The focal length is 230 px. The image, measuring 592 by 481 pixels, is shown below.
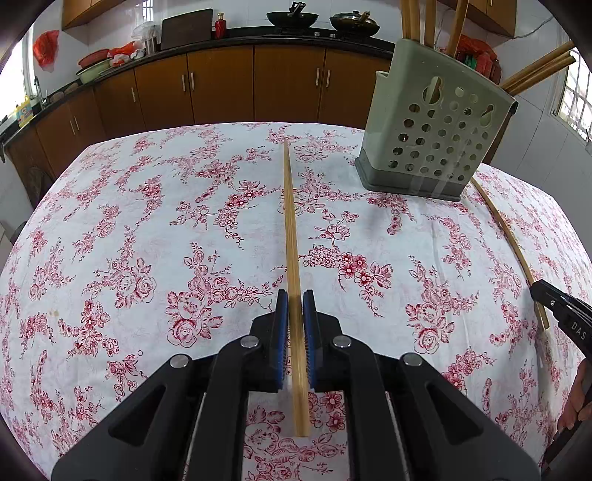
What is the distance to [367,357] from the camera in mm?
69

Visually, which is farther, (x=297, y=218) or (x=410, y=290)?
(x=297, y=218)

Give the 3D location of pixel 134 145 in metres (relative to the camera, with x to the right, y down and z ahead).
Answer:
(-0.228, -0.135, 0.244)

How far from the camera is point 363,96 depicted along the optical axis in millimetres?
1090

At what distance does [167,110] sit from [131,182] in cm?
130.3

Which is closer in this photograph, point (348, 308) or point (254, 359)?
point (254, 359)

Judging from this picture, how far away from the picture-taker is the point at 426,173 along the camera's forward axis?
0.19 m

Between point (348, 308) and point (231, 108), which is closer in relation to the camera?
point (348, 308)

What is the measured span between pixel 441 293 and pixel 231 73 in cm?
133.7

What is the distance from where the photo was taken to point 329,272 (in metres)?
0.14

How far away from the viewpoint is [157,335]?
0.351 feet

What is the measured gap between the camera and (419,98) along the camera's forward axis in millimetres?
129

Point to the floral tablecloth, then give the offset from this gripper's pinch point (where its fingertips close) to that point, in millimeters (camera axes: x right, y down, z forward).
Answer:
(148, 240), offset (-112, -35, 18)

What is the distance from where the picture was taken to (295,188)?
0.644ft

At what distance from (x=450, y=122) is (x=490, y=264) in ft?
0.44

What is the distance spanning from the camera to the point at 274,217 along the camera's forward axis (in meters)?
0.17

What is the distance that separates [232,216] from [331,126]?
0.681ft

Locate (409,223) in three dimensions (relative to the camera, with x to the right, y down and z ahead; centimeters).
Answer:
(9.9, -1.5, 18.0)
